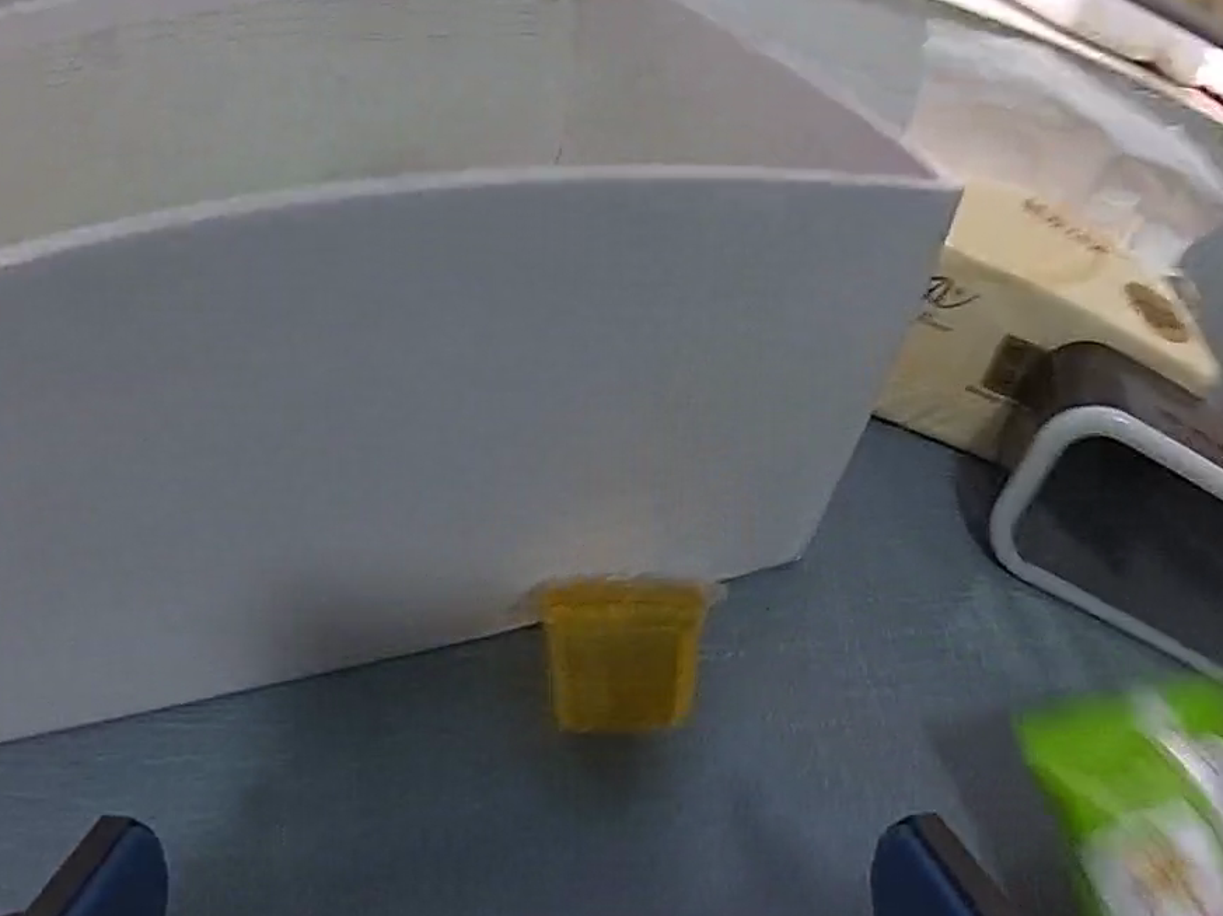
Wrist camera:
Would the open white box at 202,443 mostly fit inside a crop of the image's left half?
yes
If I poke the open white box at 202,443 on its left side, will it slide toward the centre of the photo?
yes
